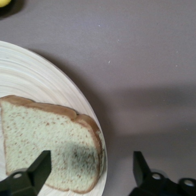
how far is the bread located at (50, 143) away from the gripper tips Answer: 6.6 cm
